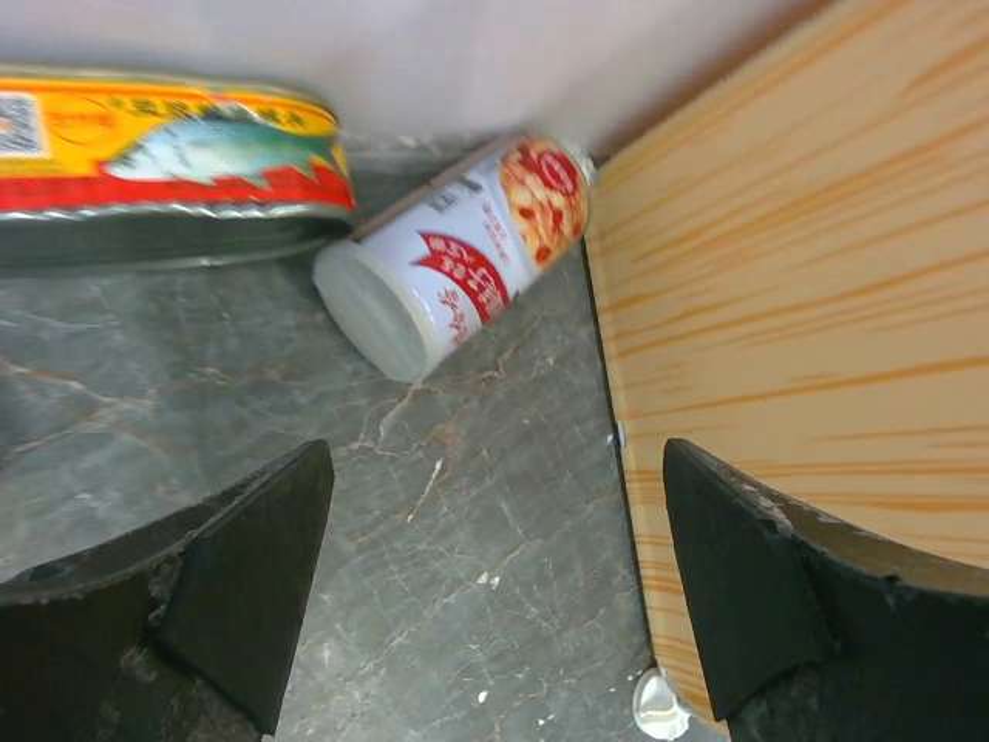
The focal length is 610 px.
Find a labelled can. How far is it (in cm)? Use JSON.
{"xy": [430, 269], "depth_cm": 23.4}
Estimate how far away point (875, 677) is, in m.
0.07
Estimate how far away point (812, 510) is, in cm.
9.6
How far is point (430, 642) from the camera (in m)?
0.28
